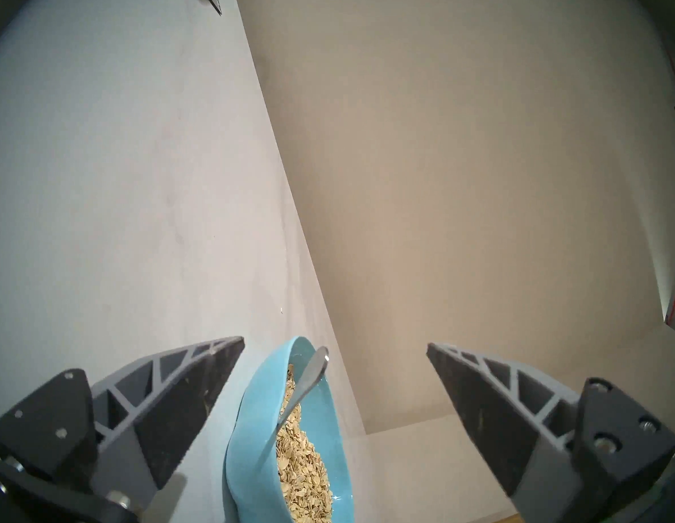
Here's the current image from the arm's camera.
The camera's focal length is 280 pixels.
Prompt: What depth would a depth sensor at the camera report for pixel (249, 206)?
Response: 39 cm

Prompt: In three-dimensional space, how far apart are pixel (453, 202) and pixel (291, 295)?
Response: 73 cm

Prompt: Out of pixel (237, 287) and pixel (291, 295), which one is the farther away?
Response: pixel (291, 295)

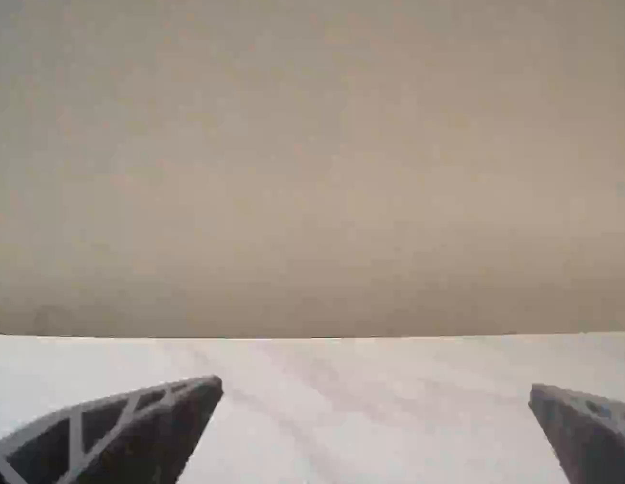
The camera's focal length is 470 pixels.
Prompt: What depth would a depth sensor at the camera report for pixel (318, 133)?
Response: 102 cm

Prompt: In three-dimensional space, how far apart are pixel (285, 304) and pixel (595, 163)?
Response: 85 cm

Prompt: Out of pixel (595, 163) and pixel (17, 92), which one is the farther away?
Response: pixel (595, 163)

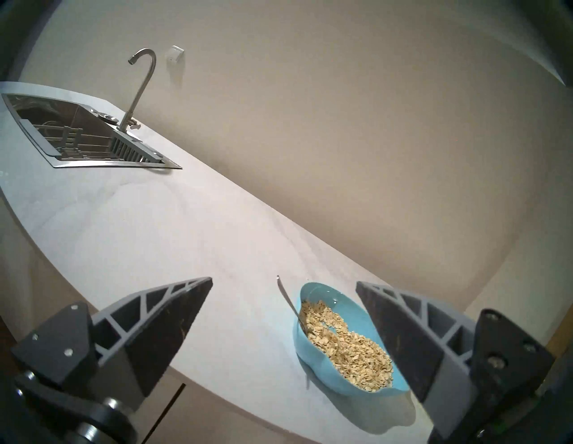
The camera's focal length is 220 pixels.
Prompt: What depth would a depth sensor at the camera report for pixel (283, 349)?
Response: 29 cm

Prompt: In three-dimensional space, how far apart are pixel (237, 45) and the spoon handle seen at (286, 297)?
Response: 114 cm

Prompt: Out of pixel (258, 169) and the spoon handle seen at (286, 297), which one is the farther away?
Response: pixel (258, 169)

